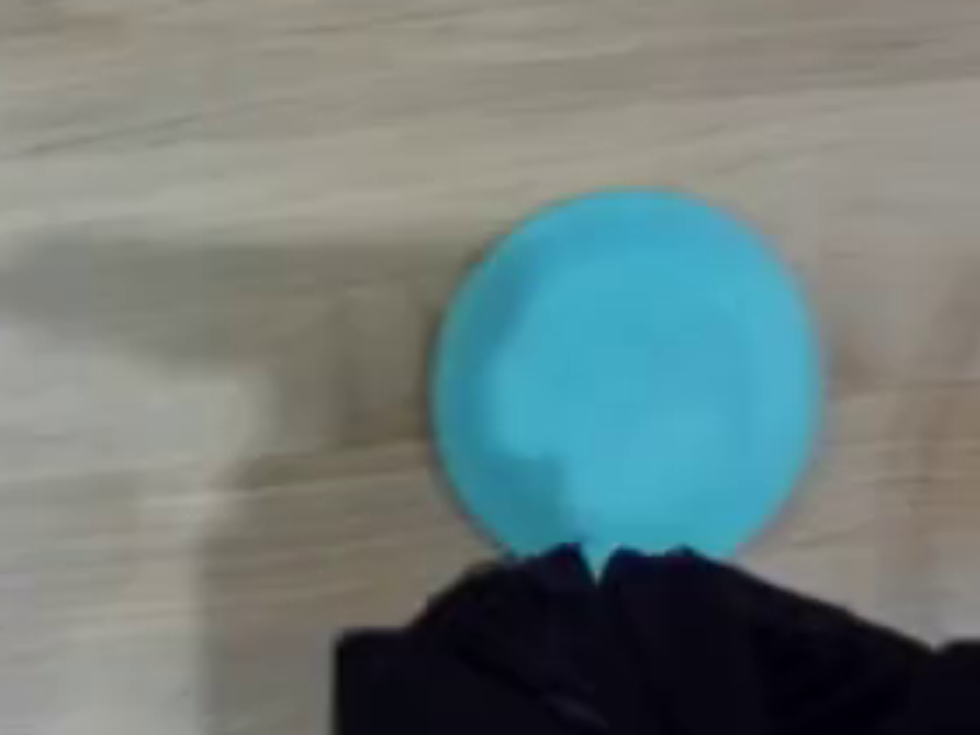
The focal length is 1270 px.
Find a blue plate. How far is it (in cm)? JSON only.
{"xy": [631, 344], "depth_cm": 37.7}
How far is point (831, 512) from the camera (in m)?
0.390
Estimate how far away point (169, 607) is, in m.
0.374
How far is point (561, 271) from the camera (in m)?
0.372
